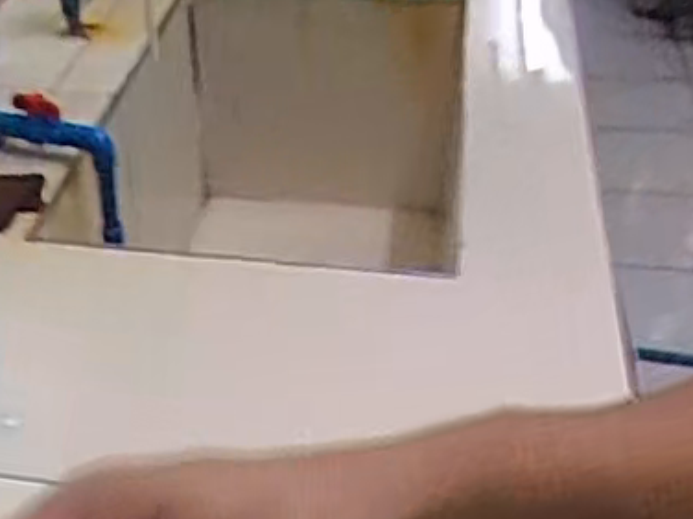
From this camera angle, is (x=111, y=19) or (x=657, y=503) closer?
(x=657, y=503)

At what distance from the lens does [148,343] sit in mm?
1021

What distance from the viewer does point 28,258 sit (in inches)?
36.86

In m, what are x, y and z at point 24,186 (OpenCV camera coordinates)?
(-0.308, -0.070, 1.021)

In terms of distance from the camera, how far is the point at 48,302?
3.169ft

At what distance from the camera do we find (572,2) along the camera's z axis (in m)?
2.56

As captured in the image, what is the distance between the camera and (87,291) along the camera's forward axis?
3.173 feet

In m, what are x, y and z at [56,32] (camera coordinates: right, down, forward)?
(-0.344, -0.272, 1.266)

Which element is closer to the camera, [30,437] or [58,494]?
[58,494]

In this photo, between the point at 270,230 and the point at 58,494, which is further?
the point at 270,230

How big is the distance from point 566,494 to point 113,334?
709 millimetres

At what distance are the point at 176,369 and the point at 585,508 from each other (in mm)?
743

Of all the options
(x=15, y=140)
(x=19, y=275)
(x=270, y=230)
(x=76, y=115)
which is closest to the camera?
(x=19, y=275)

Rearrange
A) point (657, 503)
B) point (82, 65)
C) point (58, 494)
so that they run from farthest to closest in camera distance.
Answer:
point (82, 65), point (657, 503), point (58, 494)

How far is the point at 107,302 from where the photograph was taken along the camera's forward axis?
3.214 ft

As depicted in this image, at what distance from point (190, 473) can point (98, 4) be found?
1100 mm

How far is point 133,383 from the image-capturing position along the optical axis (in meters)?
1.04

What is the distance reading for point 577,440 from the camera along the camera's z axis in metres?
0.37

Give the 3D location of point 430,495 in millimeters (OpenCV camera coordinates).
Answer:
(23, 69, 333)

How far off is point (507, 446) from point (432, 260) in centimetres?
143.7

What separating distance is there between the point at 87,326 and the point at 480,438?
26.90 inches

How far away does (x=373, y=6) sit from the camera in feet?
4.92

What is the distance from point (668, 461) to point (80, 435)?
78.3cm
